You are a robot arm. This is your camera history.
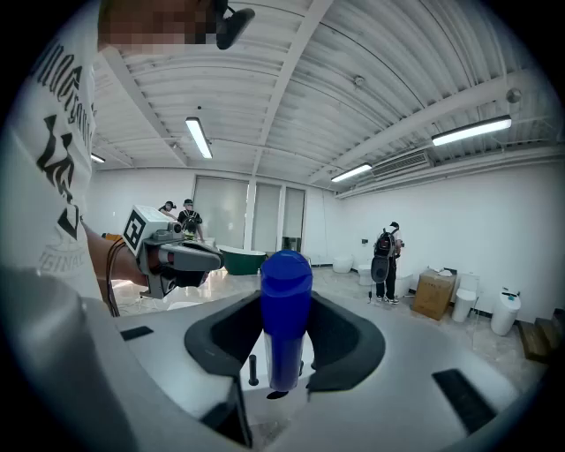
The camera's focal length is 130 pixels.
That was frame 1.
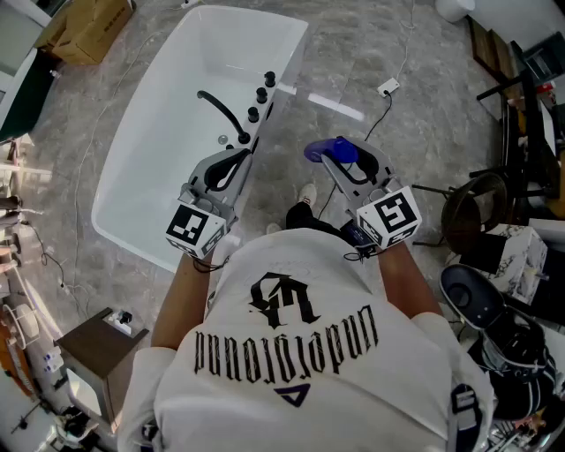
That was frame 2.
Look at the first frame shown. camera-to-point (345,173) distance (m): 2.77
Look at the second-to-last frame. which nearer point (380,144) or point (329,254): point (380,144)
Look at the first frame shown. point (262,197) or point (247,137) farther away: point (262,197)
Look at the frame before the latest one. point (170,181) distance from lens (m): 3.03
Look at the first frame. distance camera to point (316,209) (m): 4.48
